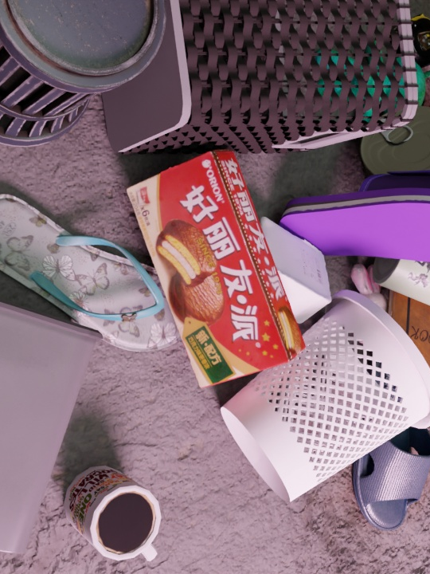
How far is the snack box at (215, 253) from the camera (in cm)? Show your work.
Endpoints: (178, 165), (254, 373)
Physical size ≈ 24.1 cm
Size in the image = √((254 - 178)² + (373 - 165)²) = 221 px
Focal length ≈ 730 px
Depth = focal length × physical size / size in the image = 730 × 24.1 / 221 = 79.6 cm
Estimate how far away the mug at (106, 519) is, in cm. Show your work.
Endpoints: (65, 513), (161, 513)
Physical size ≈ 10.1 cm
Size in the image = 161 - 65 = 96 px
Depth = focal length × physical size / size in the image = 730 × 10.1 / 96 = 76.8 cm
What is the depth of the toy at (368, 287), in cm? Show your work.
Endpoints: (356, 260), (385, 310)
Physical size ≈ 7.7 cm
Size in the image = √((385 - 356)² + (310 - 260)²) = 58 px
Depth = focal length × physical size / size in the image = 730 × 7.7 / 58 = 96.9 cm
